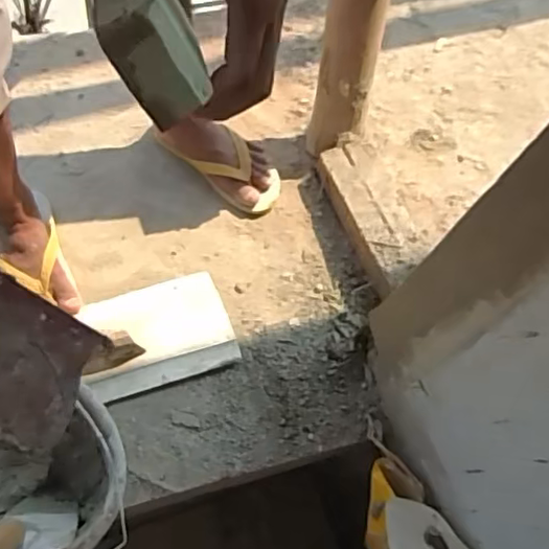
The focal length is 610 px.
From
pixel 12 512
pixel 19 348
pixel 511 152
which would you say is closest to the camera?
pixel 19 348

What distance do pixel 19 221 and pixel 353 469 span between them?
29.10 inches

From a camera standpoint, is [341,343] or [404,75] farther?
[404,75]

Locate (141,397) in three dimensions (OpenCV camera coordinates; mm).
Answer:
(-194, 180, 851)

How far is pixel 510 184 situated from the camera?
1.894 ft

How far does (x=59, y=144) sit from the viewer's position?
1.018m

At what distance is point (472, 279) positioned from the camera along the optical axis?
654 mm

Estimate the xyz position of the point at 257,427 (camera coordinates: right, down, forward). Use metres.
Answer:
(-0.029, 0.221, 0.871)

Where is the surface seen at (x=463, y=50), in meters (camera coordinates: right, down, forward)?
(0.337, -0.415, 1.278)

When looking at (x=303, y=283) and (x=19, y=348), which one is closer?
(x=19, y=348)

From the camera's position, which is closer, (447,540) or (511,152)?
(447,540)

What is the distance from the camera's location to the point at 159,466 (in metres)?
0.820

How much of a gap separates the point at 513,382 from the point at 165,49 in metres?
0.470

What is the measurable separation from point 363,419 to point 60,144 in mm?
669

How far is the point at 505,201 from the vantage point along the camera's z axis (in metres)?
0.586

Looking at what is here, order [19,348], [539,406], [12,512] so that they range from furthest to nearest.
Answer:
[12,512] > [539,406] > [19,348]

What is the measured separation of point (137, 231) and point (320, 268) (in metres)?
0.300

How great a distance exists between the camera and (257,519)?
1.122 m

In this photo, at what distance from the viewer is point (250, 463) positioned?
84.5 centimetres

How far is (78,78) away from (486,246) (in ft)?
2.620

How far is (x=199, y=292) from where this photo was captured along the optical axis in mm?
945

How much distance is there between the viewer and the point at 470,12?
1351 mm

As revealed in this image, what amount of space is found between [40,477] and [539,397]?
1.868 feet
